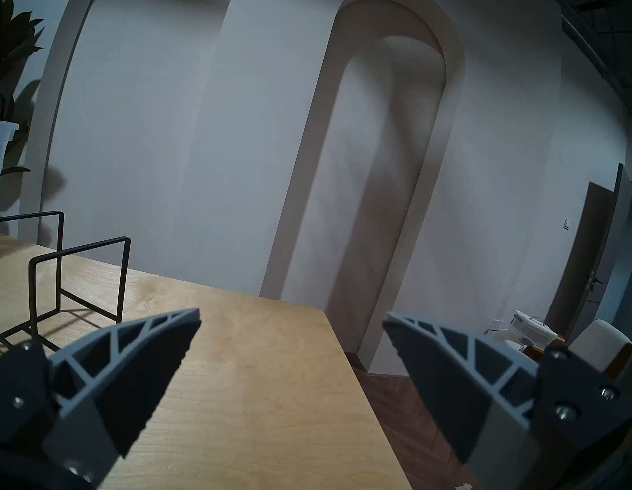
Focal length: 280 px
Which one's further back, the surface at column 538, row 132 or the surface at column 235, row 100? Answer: the surface at column 538, row 132
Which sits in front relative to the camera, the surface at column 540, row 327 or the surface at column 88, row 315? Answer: the surface at column 88, row 315
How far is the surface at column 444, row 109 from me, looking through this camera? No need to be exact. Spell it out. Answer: one hundred fifty-seven centimetres
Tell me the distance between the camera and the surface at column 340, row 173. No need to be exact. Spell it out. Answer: one hundred fifty-nine centimetres
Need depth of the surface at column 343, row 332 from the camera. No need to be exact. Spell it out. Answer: one hundred eighty-eight centimetres
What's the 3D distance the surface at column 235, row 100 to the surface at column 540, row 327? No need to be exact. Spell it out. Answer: two hundred twenty-seven centimetres
